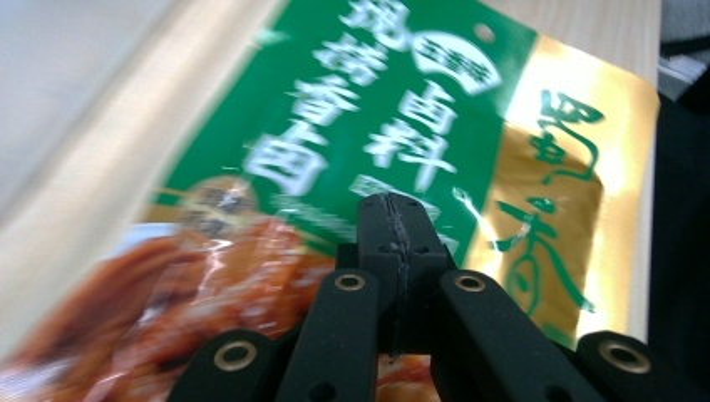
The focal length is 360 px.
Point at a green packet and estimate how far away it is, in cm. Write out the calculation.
Location: (412, 97)
Endpoints: (230, 87), (638, 208)
Apparent span = √((638 - 230)² + (208 - 87)²) = 426 px
Actual span ≈ 17.2 cm
Depth = focal length · actual span / apparent span = 360 · 17.2 / 426 = 14.5 cm
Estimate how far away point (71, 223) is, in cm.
11.7
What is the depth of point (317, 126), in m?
0.137
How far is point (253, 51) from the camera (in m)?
0.149
